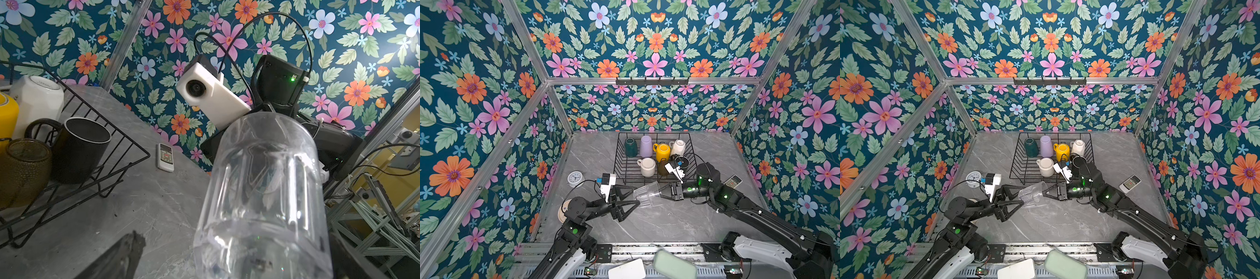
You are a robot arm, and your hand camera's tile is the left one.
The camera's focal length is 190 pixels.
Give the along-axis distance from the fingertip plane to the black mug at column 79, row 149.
23.9 cm
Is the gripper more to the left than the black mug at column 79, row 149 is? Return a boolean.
false
